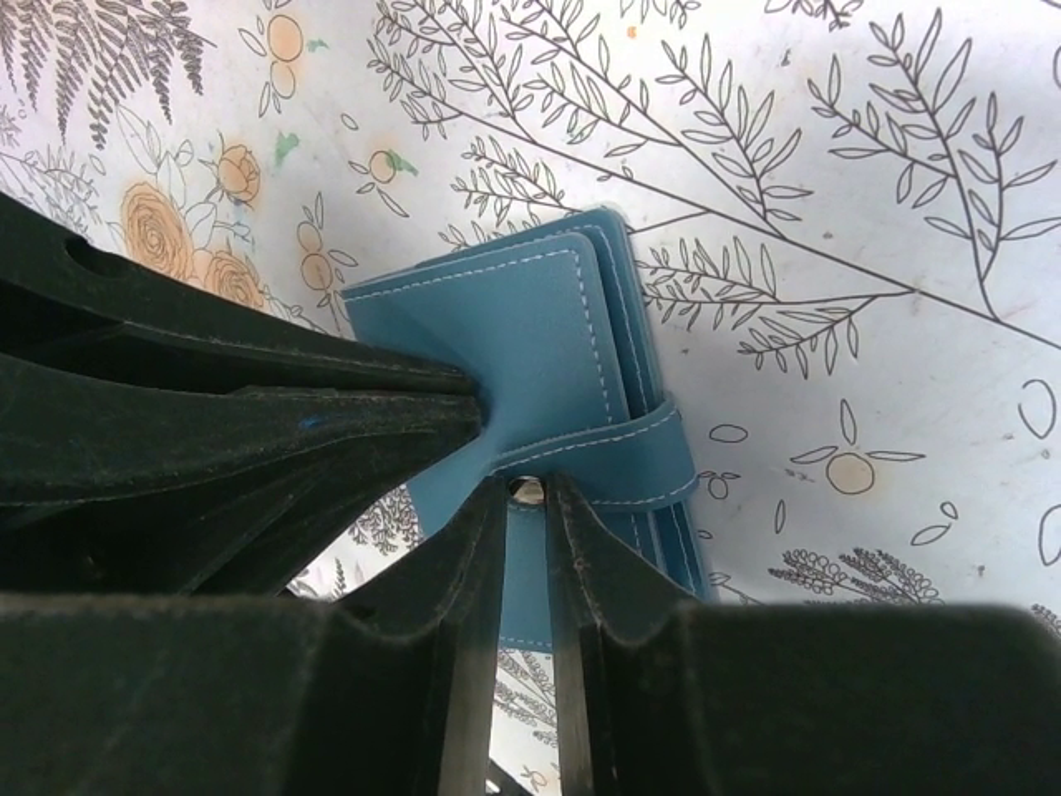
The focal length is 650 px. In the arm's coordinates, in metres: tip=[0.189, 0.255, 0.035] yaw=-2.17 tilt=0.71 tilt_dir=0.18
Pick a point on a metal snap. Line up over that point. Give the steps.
Metal snap: pixel (528, 490)
Where the gripper would land: (532, 484)
Error right in the image ≈ -0.002 m
Error up in the image ≈ -0.003 m
Image right, in the arm's axes = (cos(yaw), sin(yaw)) = (cos(-2.17), sin(-2.17)) = (-0.564, -0.826)
Image up, in the arm's axes = (-sin(yaw), cos(yaw)) = (0.826, -0.564)
Move = error right * image right + error up * image up = -0.002 * (-0.564, -0.826) + (-0.003) * (0.826, -0.564) = (-0.001, 0.003) m
Goal = tip + move = (0.189, 0.255) + (-0.001, 0.003) = (0.188, 0.258) m
Length of the move = sqrt((-0.001)^2 + 0.003^2) = 0.003 m
Lined up before the move (within 0.02 m)? 0.003 < 0.02, so yes
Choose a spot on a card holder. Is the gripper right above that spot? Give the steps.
Card holder: pixel (541, 322)
Where the gripper would land: (532, 484)
Error right in the image ≈ -0.001 m
Error up in the image ≈ 0.038 m
Image right, in the arm's axes = (cos(yaw), sin(yaw)) = (cos(-2.17), sin(-2.17)) = (-0.564, -0.826)
Image up, in the arm's axes = (-sin(yaw), cos(yaw)) = (0.826, -0.564)
Move = error right * image right + error up * image up = -0.001 * (-0.564, -0.826) + 0.038 * (0.826, -0.564) = (0.032, -0.021) m
Goal = tip + move = (0.189, 0.255) + (0.032, -0.021) = (0.221, 0.234) m
Length of the move = sqrt(0.032^2 + (-0.021)^2) = 0.038 m
Lined up (within 0.02 m)? 0.038 >= 0.02, so no
